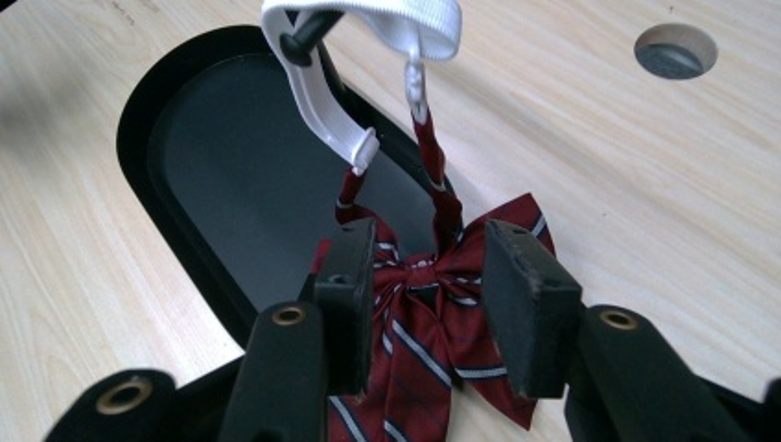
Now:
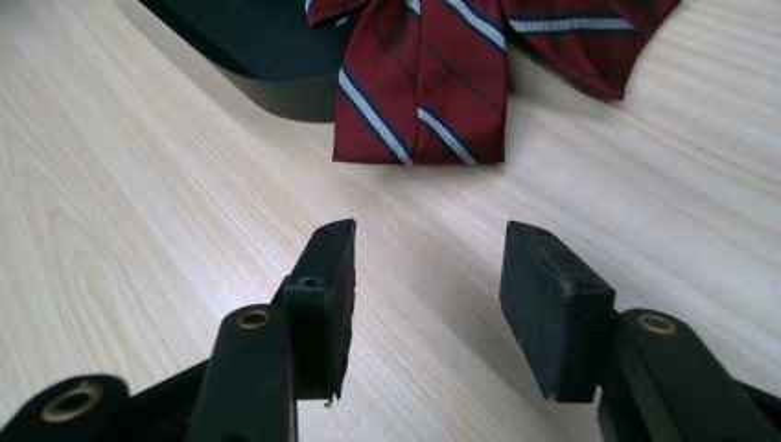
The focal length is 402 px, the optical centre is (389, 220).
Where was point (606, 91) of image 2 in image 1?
[518, 421]
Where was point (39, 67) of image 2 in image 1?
[62, 241]
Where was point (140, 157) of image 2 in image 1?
[156, 368]
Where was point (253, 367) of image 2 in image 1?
on the gripper
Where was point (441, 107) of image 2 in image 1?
[401, 420]
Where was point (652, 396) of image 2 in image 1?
on the gripper
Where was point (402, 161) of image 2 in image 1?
out of view
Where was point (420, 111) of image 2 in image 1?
[386, 424]
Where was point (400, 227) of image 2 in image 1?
out of view
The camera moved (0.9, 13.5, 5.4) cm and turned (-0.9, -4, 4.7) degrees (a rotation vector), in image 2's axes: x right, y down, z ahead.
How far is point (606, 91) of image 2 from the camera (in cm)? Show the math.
Match in image 1: (518, 421)
Lens distortion: small
With the camera's turn undone = (518, 421) rotated by (0.9, 4, -4.7) degrees = (565, 406)
Disparity in y = 406 − 91 = 315 px
Pixels from centre = 406 − 220 = 186 px
Depth = (focal length × move down − pixels from centre × move ahead) / disparity = (402 × 13.5 − 186 × 5.4) / 315 = (5427 − 1004.4) / 315 = 4422.6 / 315 = 14.0 cm
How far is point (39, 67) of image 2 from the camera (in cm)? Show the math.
Match in image 1: (62, 241)
Lens distortion: small
With the camera's turn undone = (62, 241) rotated by (0.9, 4, -4.7) degrees = (109, 258)
Disparity in y = 258 − 67 = 191 px
Pixels from centre = 258 − 220 = 38 px
Depth = (focal length × move down − pixels from centre × move ahead) / disparity = (402 × 13.5 − 38 × 5.4) / 191 = (5427 − 205.2) / 191 = 5221.8 / 191 = 27.3 cm
